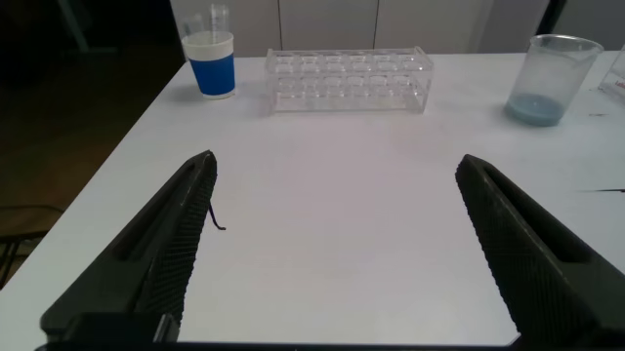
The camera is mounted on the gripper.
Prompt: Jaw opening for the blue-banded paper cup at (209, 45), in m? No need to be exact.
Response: 0.06 m

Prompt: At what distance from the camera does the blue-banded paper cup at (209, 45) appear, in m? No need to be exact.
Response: 0.46 m

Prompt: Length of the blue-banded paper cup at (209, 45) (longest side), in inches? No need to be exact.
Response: 4 in

